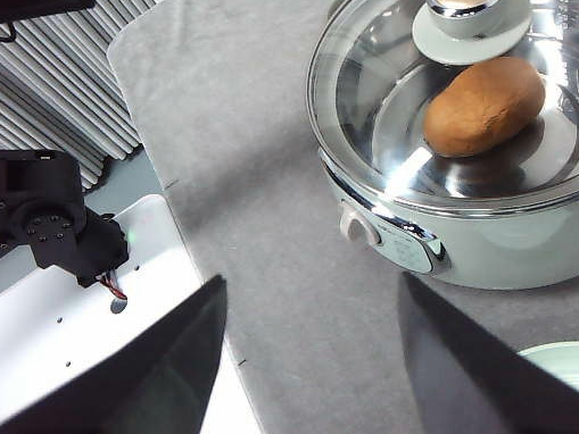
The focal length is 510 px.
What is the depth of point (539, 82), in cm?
36.9
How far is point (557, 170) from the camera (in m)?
0.383
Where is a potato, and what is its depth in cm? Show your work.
Location: (496, 96)
Endpoints: (428, 143), (536, 72)
Apparent size = sqrt((536 - 428)**2 + (143 - 72)**2) = 129 px
Physical size ~ 9.0 cm
Depth = focal length * physical size / apparent size = 510 * 9.0 / 129 = 35.6 cm
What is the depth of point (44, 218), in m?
0.443
